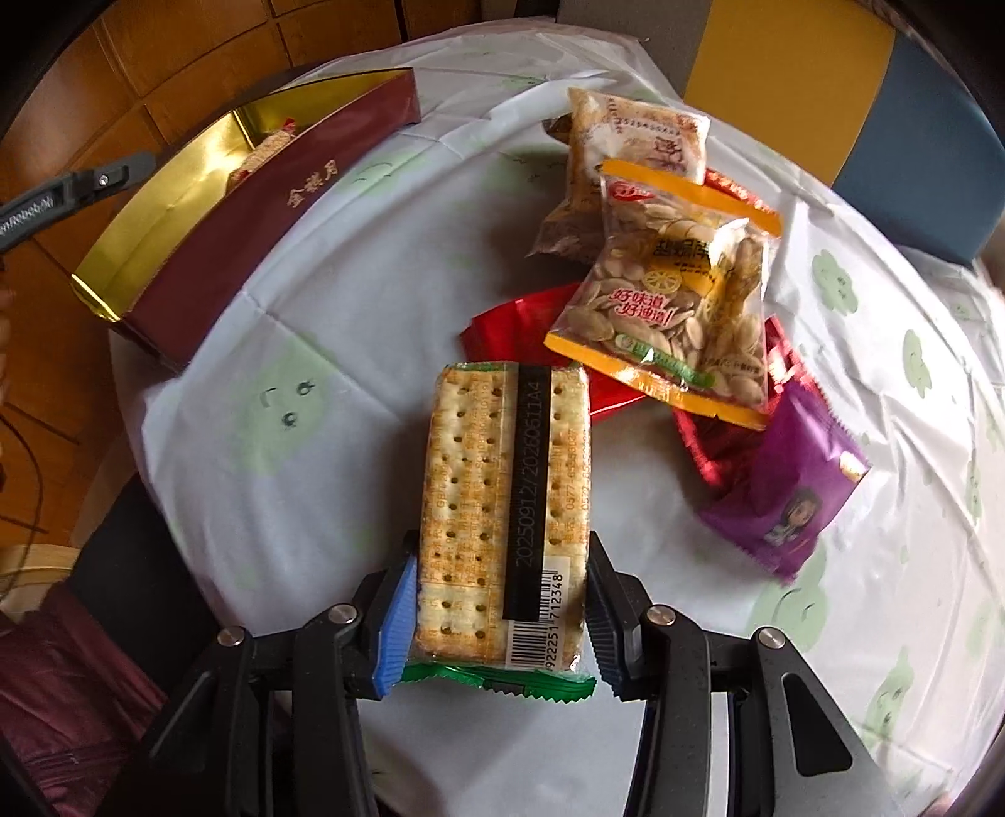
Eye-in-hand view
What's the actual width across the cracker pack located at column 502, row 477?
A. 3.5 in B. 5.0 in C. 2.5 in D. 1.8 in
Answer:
D.
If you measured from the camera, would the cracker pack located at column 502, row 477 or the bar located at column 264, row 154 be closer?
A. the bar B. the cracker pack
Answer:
B.
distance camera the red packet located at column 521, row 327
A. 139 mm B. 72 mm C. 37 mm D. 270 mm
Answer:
A.
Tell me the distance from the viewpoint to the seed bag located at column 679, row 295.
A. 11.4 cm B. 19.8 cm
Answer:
A.
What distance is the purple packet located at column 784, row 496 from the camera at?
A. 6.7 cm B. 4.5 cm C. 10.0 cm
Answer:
C.
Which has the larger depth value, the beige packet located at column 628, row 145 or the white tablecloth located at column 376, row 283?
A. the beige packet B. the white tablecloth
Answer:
B.
